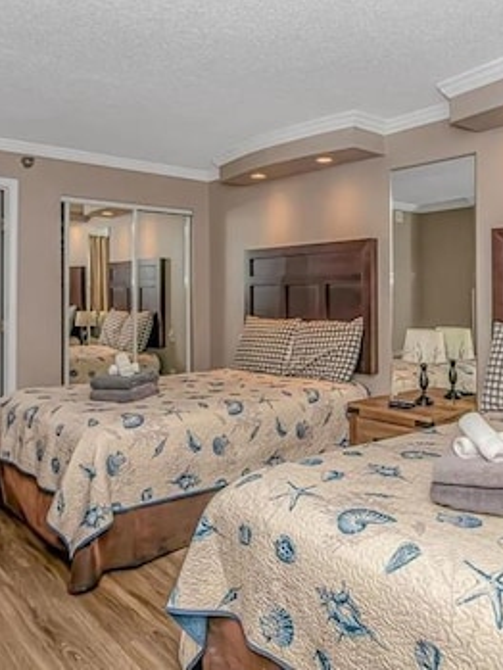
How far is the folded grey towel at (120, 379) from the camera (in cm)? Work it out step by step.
Edge pixels: (89, 382), (158, 378)
Physical size ≈ 38.8 cm
Apparent size = sqrt((158 - 89)^2 + (382 - 378)^2) = 69 px
Focal length ≈ 620 px
Depth = focal length * physical size / apparent size = 620 * 38.8 / 69 = 348.6 cm
